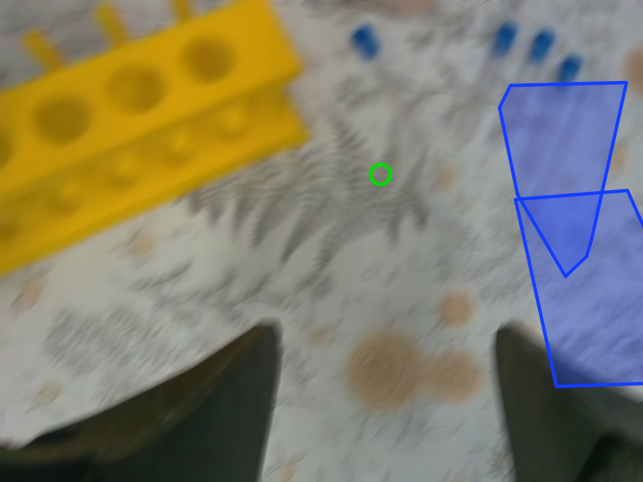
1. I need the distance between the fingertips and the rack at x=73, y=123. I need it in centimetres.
17.4 centimetres
